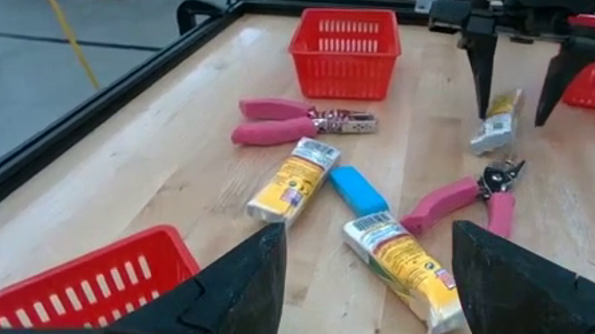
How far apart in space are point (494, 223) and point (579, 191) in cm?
9.8

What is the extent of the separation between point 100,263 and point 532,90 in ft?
1.469

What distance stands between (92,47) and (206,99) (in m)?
2.865

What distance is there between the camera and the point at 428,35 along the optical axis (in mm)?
601

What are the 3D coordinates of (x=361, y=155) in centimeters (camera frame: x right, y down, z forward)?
(5.6, -1.0, 37.2)

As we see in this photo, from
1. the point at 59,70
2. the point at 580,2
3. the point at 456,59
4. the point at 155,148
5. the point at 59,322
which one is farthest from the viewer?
the point at 59,70

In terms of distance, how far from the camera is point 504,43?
56.8cm

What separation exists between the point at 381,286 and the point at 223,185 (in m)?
0.153

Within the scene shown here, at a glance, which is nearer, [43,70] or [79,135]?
[79,135]

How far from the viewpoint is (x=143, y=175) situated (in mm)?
366

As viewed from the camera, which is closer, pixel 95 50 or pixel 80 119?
pixel 80 119

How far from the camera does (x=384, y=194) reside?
0.331 m

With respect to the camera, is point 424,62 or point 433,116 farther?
point 424,62

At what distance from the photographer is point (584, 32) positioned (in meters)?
0.347

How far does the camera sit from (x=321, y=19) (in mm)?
530

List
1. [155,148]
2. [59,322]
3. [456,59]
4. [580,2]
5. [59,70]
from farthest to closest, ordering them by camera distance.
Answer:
[59,70] > [456,59] > [155,148] > [580,2] > [59,322]

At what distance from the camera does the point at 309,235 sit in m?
0.300

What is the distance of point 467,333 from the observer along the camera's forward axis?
233 mm

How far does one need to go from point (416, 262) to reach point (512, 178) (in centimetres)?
13.6

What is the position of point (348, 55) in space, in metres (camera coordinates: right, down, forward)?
(0.051, -0.110, 0.423)

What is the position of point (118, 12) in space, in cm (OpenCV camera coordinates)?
(-139.2, -120.5, 344.5)

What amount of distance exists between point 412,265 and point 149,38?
3.075 metres

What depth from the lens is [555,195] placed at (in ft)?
1.046
